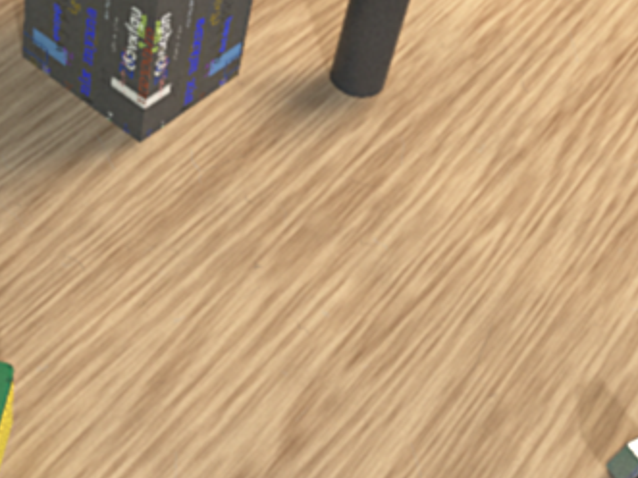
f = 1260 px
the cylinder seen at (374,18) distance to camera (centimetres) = 51.8
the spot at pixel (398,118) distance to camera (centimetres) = 54.9
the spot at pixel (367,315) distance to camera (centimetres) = 47.5
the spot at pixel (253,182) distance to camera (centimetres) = 50.8
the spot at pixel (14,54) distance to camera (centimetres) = 53.0
